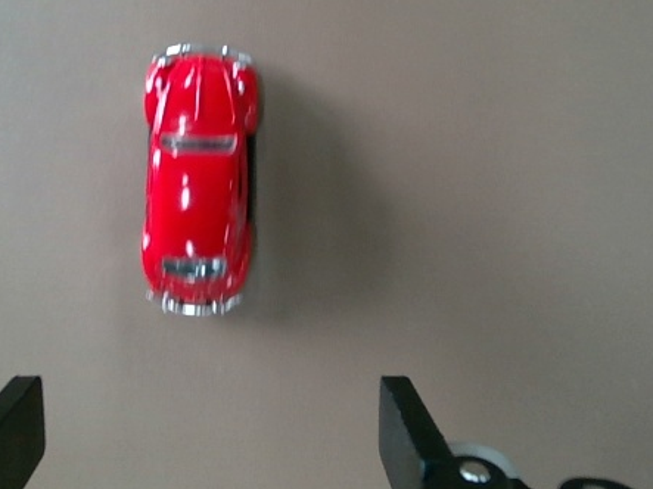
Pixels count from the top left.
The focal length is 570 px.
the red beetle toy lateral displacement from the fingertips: 0.008 meters left
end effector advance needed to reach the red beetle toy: 0.048 meters
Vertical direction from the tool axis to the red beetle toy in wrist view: up
